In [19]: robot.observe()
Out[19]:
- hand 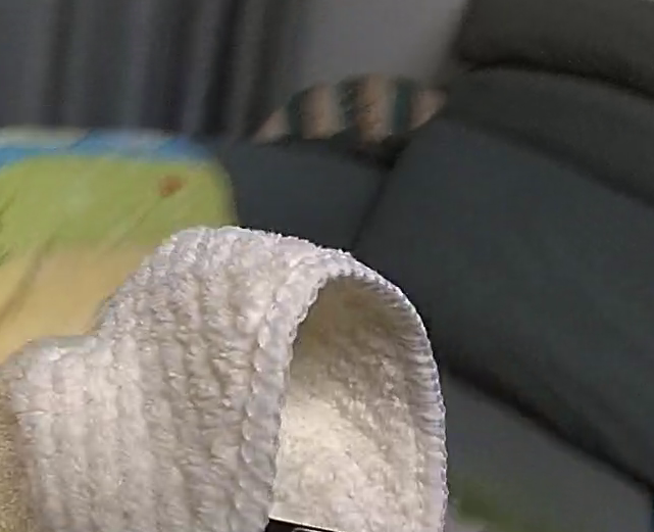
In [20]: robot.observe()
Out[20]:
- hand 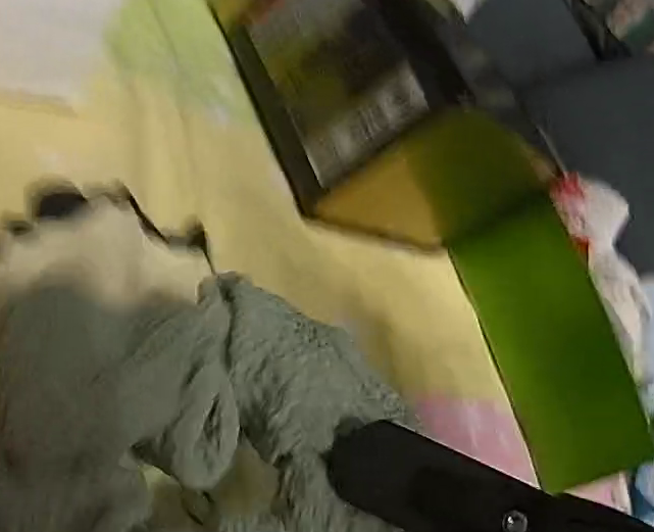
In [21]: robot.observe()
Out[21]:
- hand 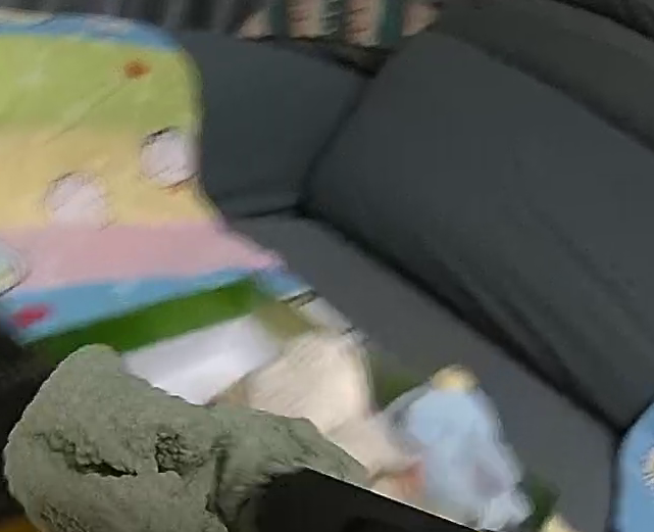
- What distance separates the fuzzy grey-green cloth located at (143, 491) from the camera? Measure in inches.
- Relative to the camera, the fuzzy grey-green cloth located at (143, 491) sits at a depth of 3.9 in.
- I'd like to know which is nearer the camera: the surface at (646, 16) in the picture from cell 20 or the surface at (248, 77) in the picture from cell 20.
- From the camera's viewpoint, the closer of the surface at (646, 16) in the picture from cell 20 and the surface at (248, 77) in the picture from cell 20 is the surface at (248, 77) in the picture from cell 20.
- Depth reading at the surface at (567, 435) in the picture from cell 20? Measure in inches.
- The camera is separated from the surface at (567, 435) in the picture from cell 20 by 12.3 in.
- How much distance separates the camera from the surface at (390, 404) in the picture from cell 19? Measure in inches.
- The camera sees the surface at (390, 404) in the picture from cell 19 at a depth of 5.5 in.
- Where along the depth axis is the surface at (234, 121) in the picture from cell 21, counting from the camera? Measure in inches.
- From the look of it, the surface at (234, 121) in the picture from cell 21 is 31.2 in from the camera.
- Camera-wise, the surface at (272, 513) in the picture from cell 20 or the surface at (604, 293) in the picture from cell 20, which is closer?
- Of the surface at (272, 513) in the picture from cell 20 and the surface at (604, 293) in the picture from cell 20, the lower depth value goes to the surface at (272, 513) in the picture from cell 20.
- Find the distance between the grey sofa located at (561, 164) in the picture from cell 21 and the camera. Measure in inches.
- From the lens, the grey sofa located at (561, 164) in the picture from cell 21 is about 30.1 in away.
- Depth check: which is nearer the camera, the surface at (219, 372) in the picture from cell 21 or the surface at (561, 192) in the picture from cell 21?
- For the surface at (219, 372) in the picture from cell 21 versus the surface at (561, 192) in the picture from cell 21, closer to the camera is the surface at (219, 372) in the picture from cell 21.
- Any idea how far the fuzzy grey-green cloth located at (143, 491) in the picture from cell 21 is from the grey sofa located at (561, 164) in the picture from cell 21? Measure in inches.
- The distance from the fuzzy grey-green cloth located at (143, 491) in the picture from cell 21 to the grey sofa located at (561, 164) in the picture from cell 21 is 30.1 in.
